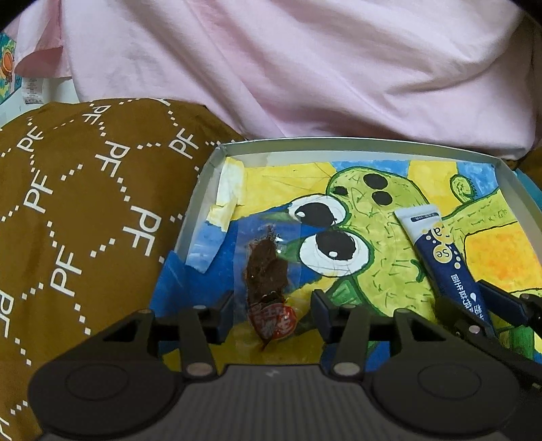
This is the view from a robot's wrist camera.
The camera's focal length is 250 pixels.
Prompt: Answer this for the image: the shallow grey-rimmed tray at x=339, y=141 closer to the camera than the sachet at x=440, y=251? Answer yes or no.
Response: No.

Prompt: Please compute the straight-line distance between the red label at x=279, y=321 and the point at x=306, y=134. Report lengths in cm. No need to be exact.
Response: 21 centimetres.

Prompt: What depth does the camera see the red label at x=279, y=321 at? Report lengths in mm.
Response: 149 millimetres.

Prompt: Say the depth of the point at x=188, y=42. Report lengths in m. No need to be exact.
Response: 0.19 metres.

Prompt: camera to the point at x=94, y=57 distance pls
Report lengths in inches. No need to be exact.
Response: 8 inches.

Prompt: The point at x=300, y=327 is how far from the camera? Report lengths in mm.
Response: 159 millimetres.

